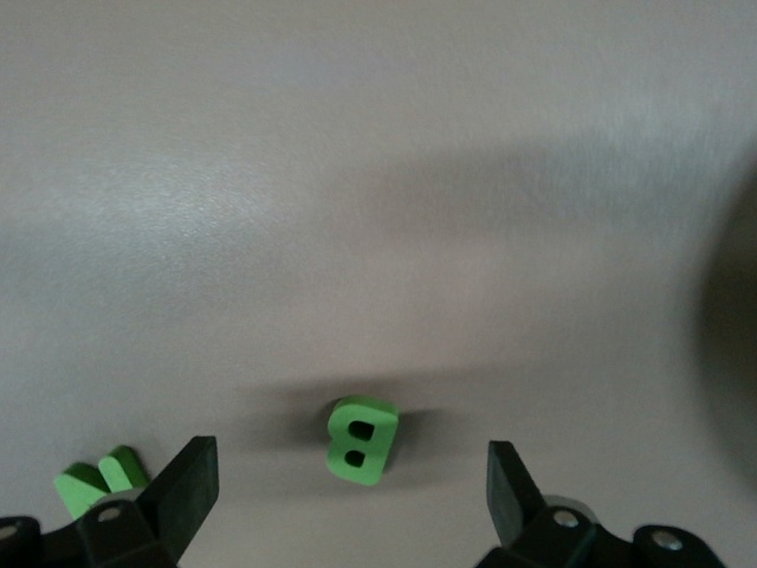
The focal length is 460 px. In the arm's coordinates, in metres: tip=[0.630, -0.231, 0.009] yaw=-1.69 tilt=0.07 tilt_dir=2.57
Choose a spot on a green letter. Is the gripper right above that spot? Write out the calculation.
Green letter: at (363, 423)
Spot straight below the gripper: (355, 450)
Error right in the image ≈ 0.003 m
Error up in the image ≈ 0.007 m
Image right, in the arm's axes = (cos(yaw), sin(yaw)) = (cos(-1.69), sin(-1.69)) = (-0.119, -0.993)
Image up, in the arm's axes = (-sin(yaw), cos(yaw)) = (0.993, -0.119)
Move = error right × image right + error up × image up = 0.003 × (-0.119, -0.993) + 0.007 × (0.993, -0.119) = (0.007, -0.004) m
Target = tip + move = (0.630, -0.231) + (0.007, -0.004) = (0.637, -0.235) m
Length of the move = √(0.007² + (-0.004)²) = 0.008 m
Lined up (within 0.02 m)? 0.008 < 0.02, so yes
